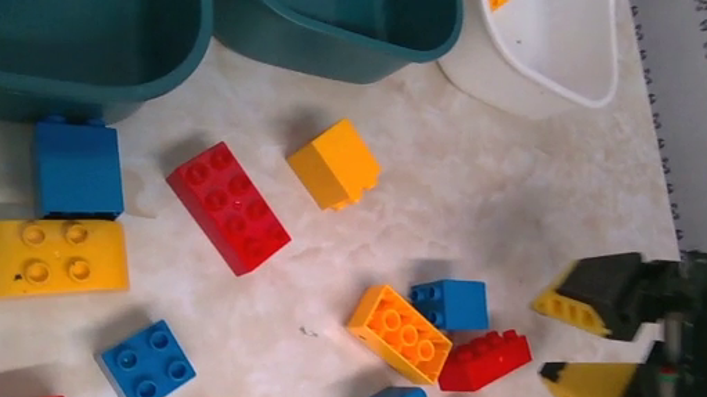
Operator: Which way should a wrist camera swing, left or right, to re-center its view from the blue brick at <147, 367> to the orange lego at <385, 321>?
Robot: Right.
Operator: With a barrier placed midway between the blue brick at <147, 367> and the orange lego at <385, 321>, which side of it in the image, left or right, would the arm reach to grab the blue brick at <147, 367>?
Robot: Left.
